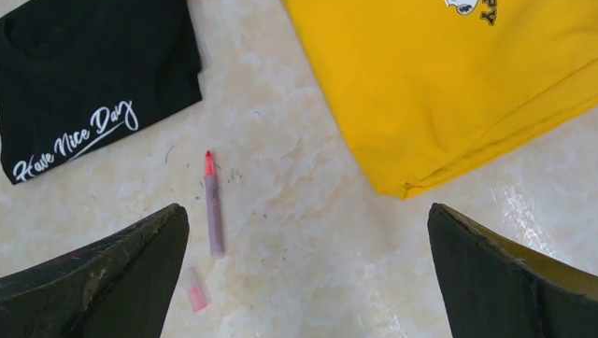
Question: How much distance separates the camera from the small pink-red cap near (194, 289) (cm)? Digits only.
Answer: 39.6

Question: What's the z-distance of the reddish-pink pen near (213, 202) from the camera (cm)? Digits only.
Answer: 39.7

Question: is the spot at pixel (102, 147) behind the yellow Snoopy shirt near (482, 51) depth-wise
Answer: yes

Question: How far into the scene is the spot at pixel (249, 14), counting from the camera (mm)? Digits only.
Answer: 415

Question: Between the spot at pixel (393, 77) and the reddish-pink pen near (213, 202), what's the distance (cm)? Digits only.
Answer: 20.5

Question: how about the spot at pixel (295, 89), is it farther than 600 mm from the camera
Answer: no

